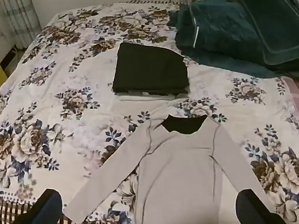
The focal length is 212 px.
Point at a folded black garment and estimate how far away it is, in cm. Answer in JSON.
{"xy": [150, 70], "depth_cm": 90.8}
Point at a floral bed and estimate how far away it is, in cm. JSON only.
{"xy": [42, 115], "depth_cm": 92.6}
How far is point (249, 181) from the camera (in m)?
0.727
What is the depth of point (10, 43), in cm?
200.0
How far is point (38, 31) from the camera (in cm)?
195.9
